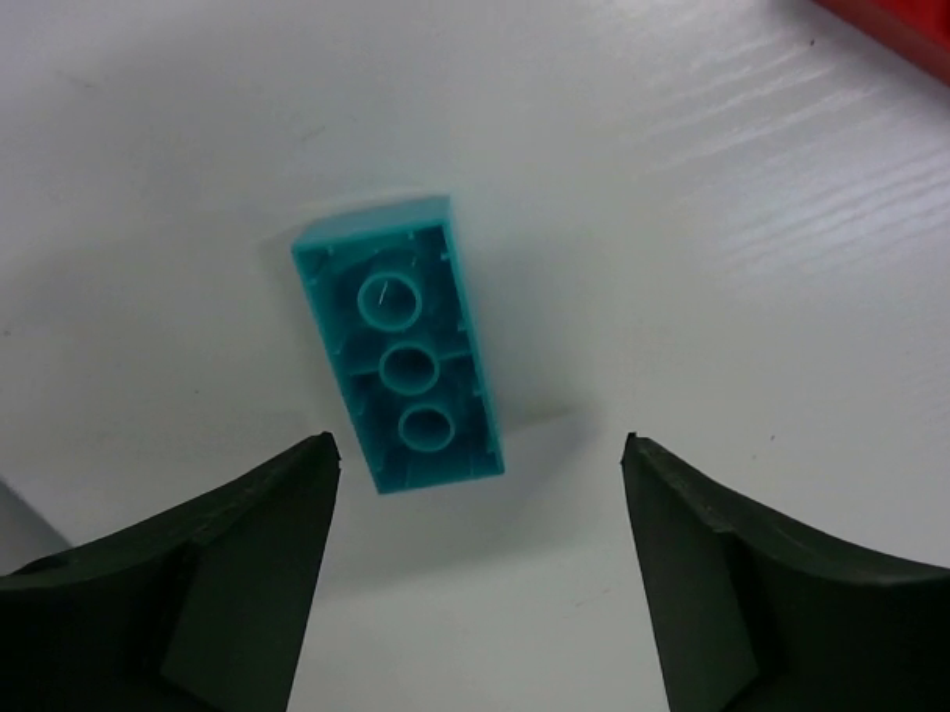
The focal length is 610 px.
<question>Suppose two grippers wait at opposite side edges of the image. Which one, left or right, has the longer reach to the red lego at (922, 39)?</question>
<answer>left</answer>
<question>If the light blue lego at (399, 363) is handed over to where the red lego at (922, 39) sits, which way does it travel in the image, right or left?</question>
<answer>right</answer>
